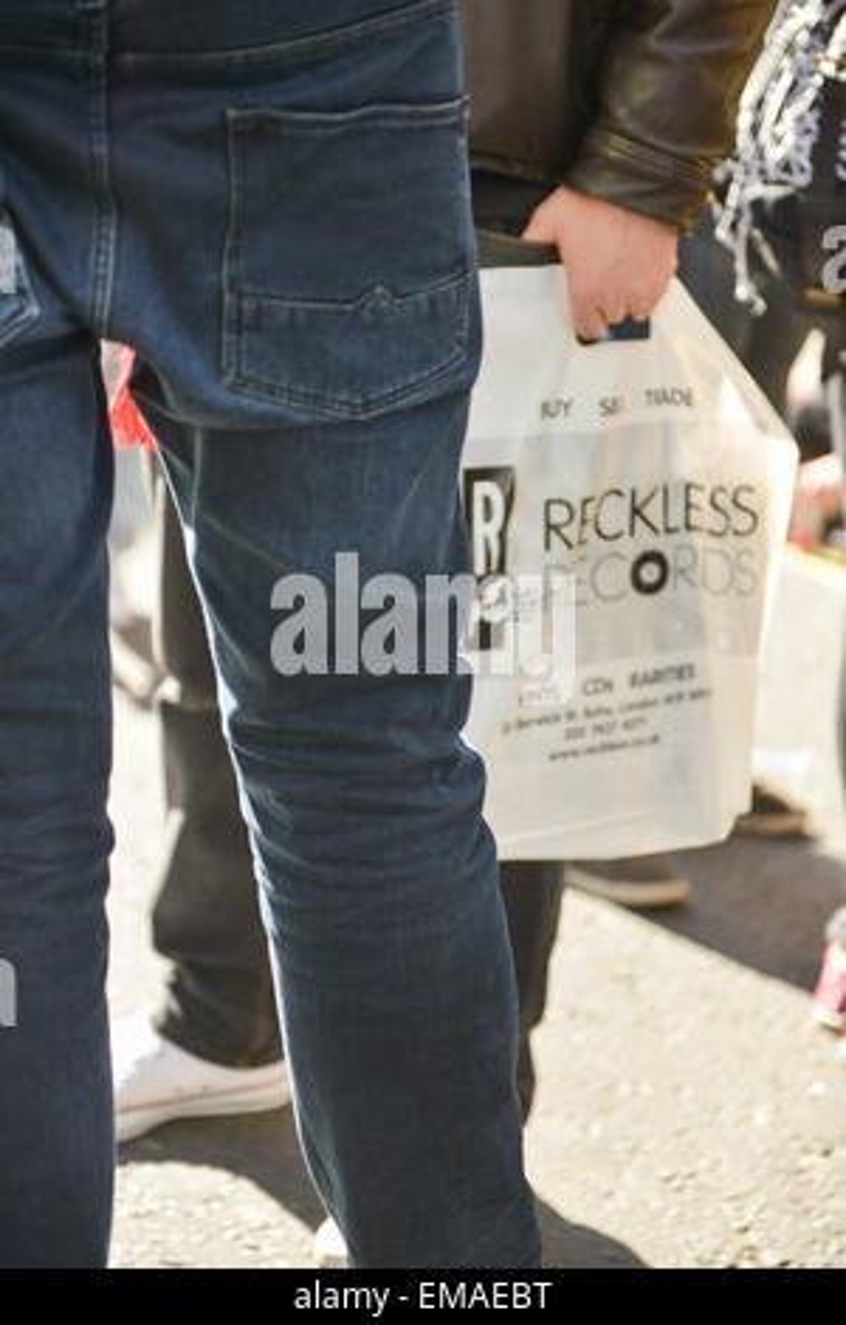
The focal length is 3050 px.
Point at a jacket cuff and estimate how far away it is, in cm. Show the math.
Location: (641, 179)
Edge pixels: (576, 159), (703, 201)
Span in the image = sqrt((703 - 576)**2 + (201 - 159)**2) = 134 px
Physical span ~ 8.9 cm
Depth = focal length * physical span / span in the image = 3050 * 8.9 / 134 = 202.6 cm
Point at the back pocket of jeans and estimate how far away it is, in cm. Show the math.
Location: (348, 257)
Edge pixels: (328, 415), (368, 108)
Span in the image = sqrt((368 - 328)**2 + (415 - 108)**2) = 310 px
Physical span ~ 17.6 cm
Depth = focal length * physical span / span in the image = 3050 * 17.6 / 310 = 173.2 cm
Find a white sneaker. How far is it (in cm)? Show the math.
Location: (181, 1083)
Edge pixels: (114, 1072), (289, 1098)
Span in the image = sqrt((289 - 114)**2 + (1098 - 1072)**2) = 177 px
Physical span ~ 13.7 cm
Depth = focal length * physical span / span in the image = 3050 * 13.7 / 177 = 236.1 cm
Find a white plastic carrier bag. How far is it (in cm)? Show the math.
Location: (616, 576)
Edge pixels: (559, 266), (621, 852)
Span in the image = sqrt((621 - 559)**2 + (852 - 266)**2) = 589 px
Physical span ~ 42.8 cm
Depth = focal length * physical span / span in the image = 3050 * 42.8 / 589 = 221.6 cm
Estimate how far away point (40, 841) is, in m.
1.74
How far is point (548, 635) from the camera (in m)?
2.20
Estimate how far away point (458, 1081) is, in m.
1.85
